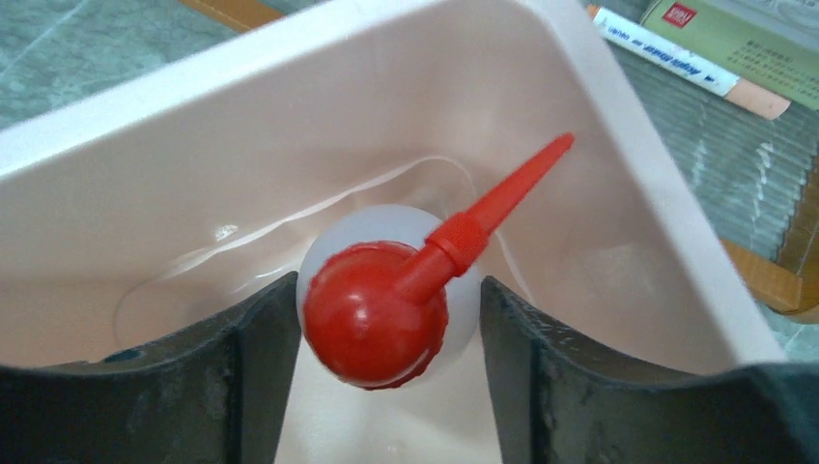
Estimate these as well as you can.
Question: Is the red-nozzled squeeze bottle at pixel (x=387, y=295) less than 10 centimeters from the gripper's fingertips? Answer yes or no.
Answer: Yes.

